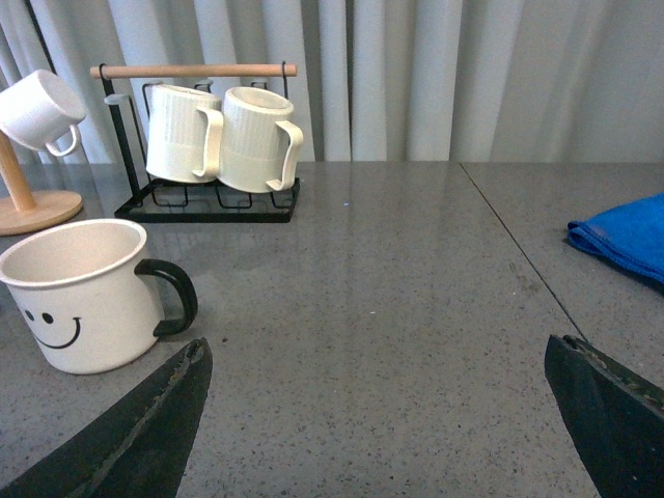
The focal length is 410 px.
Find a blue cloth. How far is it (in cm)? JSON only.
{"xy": [626, 233], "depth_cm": 43.7}
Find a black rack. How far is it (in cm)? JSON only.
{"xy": [164, 201], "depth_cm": 59.3}
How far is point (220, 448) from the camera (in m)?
0.25
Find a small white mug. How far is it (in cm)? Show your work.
Location: (185, 125)
Opposite edges: (181, 181), (187, 88)
Size in pixels = √((187 − 181)² + (181 − 88)²) = 93 px
Actual size ≈ 10.4 cm
Distance from the camera = focal length × actual size / size in pixels = 410 × 10.4 / 93 = 45.8 cm
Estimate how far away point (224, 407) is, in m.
0.28
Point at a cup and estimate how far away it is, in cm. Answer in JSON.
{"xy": [79, 279], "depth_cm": 26.0}
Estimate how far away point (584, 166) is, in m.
0.70
